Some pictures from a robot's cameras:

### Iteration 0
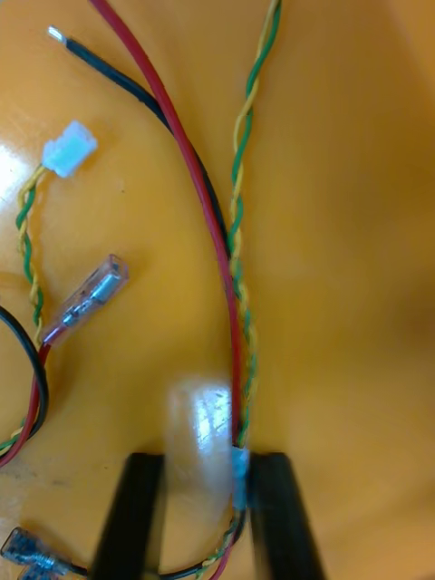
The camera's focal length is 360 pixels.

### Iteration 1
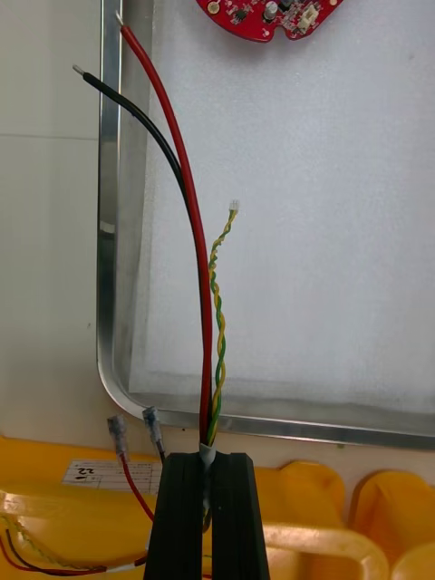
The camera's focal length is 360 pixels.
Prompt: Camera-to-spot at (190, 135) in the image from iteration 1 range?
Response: 8.4 in

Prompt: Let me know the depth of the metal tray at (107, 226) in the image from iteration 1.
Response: 7.9 in

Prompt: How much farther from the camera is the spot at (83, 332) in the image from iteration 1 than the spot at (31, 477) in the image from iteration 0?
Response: 5.9 in

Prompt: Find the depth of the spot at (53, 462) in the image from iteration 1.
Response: 9.5 in

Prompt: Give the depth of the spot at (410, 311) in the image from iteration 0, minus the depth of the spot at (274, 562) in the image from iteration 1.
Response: -7.3 in

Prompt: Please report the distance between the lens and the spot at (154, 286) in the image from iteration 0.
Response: 2.9 in

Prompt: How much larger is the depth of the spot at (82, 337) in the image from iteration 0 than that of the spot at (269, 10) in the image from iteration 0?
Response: 0.9 in

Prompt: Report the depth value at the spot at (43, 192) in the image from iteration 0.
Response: 2.6 in

